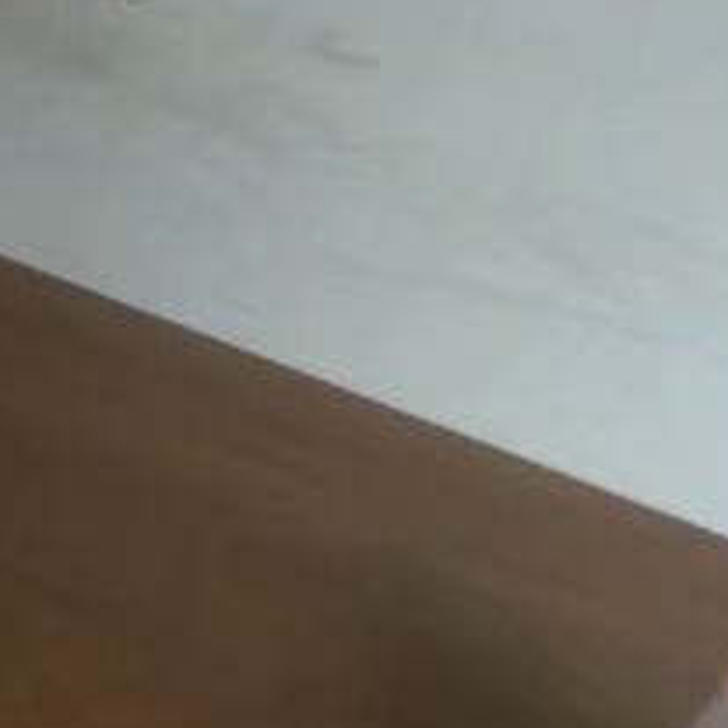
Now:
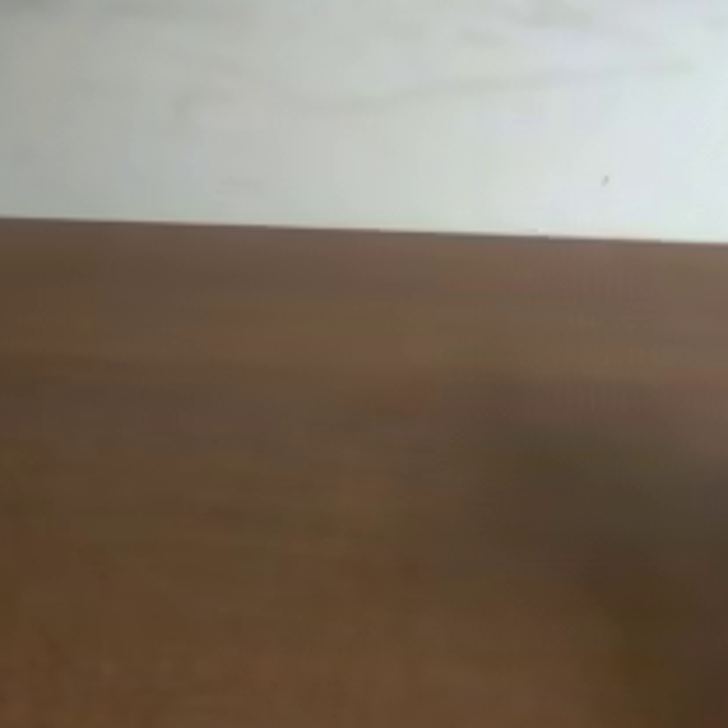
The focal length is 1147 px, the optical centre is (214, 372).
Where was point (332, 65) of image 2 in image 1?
[349, 225]
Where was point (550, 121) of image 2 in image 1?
[526, 344]
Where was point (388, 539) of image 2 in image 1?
[276, 698]
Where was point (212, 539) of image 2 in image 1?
[113, 645]
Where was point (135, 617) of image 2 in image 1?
[21, 701]
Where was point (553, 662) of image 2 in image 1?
out of view
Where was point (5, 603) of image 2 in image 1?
out of view
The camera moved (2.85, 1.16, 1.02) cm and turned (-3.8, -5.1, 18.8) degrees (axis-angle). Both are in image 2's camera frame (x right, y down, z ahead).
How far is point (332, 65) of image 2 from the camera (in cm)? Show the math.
Same point in image 1: (349, 225)
Lens distortion: small
Without the rotation = (349, 225) rotated by (3.8, 5.1, -18.8) degrees = (385, 92)
Parallax in x = 385 - 332 = 53 px
Pixels from centre = 385 - 214 = 171 px
Depth = (focal length × move right - pixels from centre × move ahead) / parallax = (1147 × 2.85 - 171 × 1.02) / 53 = (3268.95 - 174.42) / 53 = 3094.53 / 53 = 58.4 cm
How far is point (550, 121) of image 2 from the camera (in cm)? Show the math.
Same point in image 1: (526, 344)
Lens distortion: small
Without the rotation = (526, 344) rotated by (3.8, 5.1, -18.8) degrees = (600, 147)
Parallax in x = 600 - 550 = 50 px
Pixels from centre = 600 - 214 = 386 px
Depth = (focal length × move right - pixels from centre × move ahead) / parallax = (1147 × 2.85 - 386 × 1.02) / 50 = (3268.95 - 393.72) / 50 = 2875.23 / 50 = 57.5 cm
